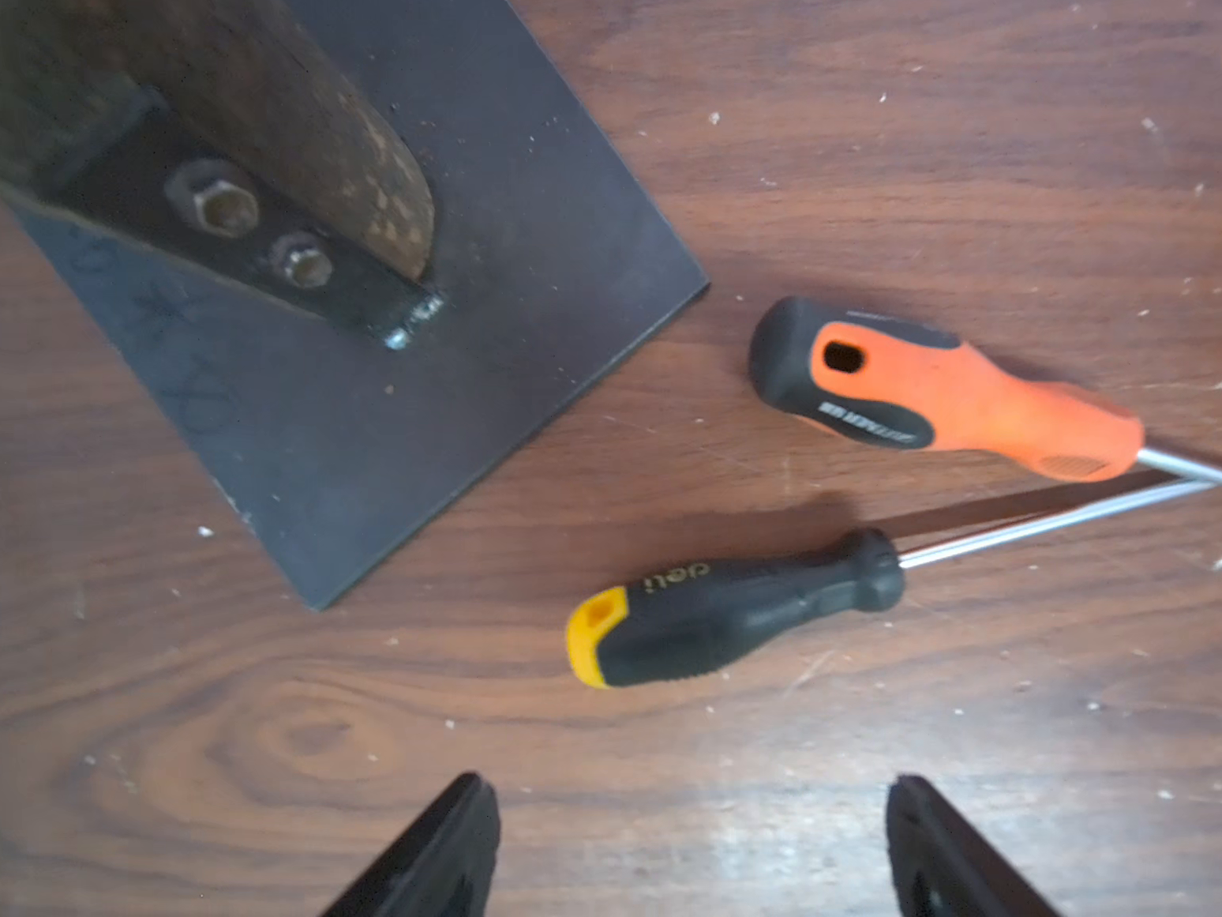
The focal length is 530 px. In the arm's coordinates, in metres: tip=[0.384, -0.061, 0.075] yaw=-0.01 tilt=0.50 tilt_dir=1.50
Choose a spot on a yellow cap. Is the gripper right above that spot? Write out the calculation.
Yellow cap: pixel (601, 612)
Spot straight below the gripper: (678, 675)
Error right in the picture ≈ -0.019 m
Error up in the picture ≈ 0.021 m
Picture right, in the arm's axes = (cos(yaw), sin(yaw)) = (cos(-0.01), sin(-0.01)) = (1.000, -0.010)
Picture up, in the arm's axes = (-sin(yaw), cos(yaw)) = (0.010, 1.000)
Move = error right × picture right + error up × picture up = -0.019 × (1.000, -0.010) + 0.021 × (0.010, 1.000) = (-0.019, 0.021) m
Goal = tip + move = (0.384, -0.061) + (-0.019, 0.021) = (0.365, -0.040) m
Length of the move = √((-0.019)² + 0.021²) = 0.028 m
Lined up (within 0.02 m)? 0.028 ≥ 0.02, so no
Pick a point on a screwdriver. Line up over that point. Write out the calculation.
Screwdriver: pixel (881, 378)
Spot straight below the gripper: (678, 675)
Error right in the picture ≈ 0.047 m
Error up in the picture ≈ 0.072 m
Picture right, in the arm's axes = (cos(yaw), sin(yaw)) = (cos(-0.01), sin(-0.01)) = (1.000, -0.010)
Picture up, in the arm's axes = (-sin(yaw), cos(yaw)) = (0.010, 1.000)
Move = error right × picture right + error up × picture up = 0.047 × (1.000, -0.010) + 0.072 × (0.010, 1.000) = (0.048, 0.072) m
Goal = tip + move = (0.384, -0.061) + (0.048, 0.072) = (0.432, 0.011) m
Length of the move = √(0.048² + 0.072²) = 0.087 m
Already lined up (within 0.02 m)? 0.087 ≥ 0.02, so no
